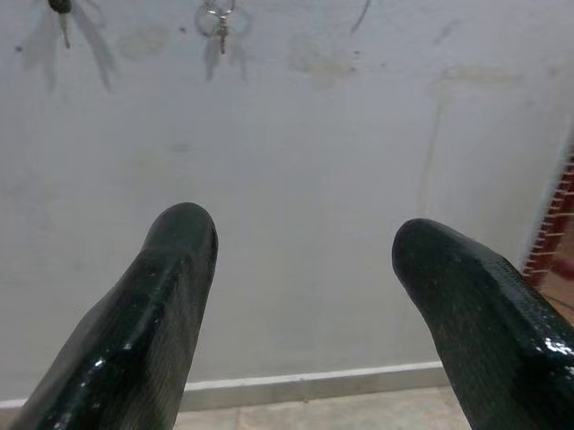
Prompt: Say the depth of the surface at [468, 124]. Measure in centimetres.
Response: That's 73.6 cm.

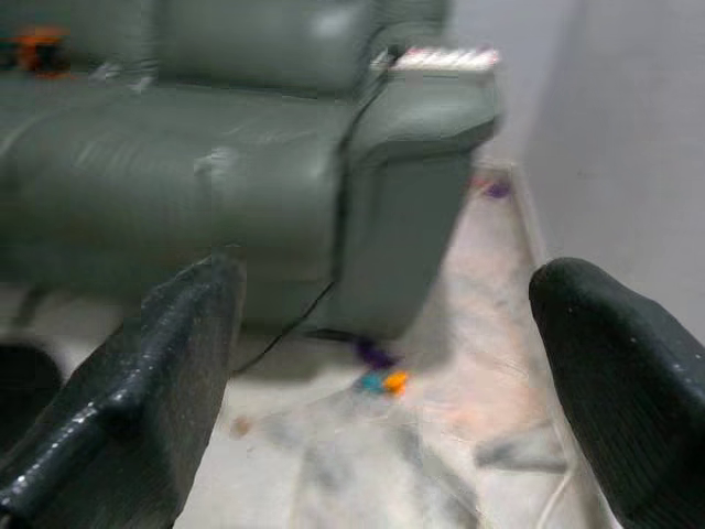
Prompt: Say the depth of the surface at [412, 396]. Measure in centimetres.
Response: That's 90.7 cm.

